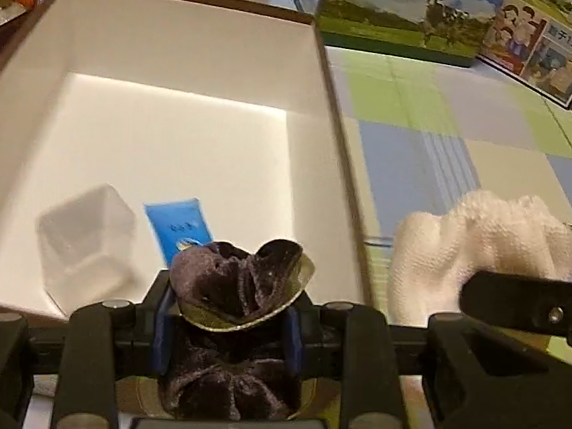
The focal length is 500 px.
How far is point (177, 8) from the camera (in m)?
0.447
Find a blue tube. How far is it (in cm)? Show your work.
Location: (178, 224)
Edge pixels: (156, 235), (203, 216)
Apparent size = sqrt((203 - 156)^2 + (235 - 216)^2) = 51 px
Real size ≈ 4.0 cm
Distance = focal length * real size / apparent size = 500 * 4.0 / 51 = 39.2 cm
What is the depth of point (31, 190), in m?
0.383
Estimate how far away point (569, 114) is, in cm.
67.6
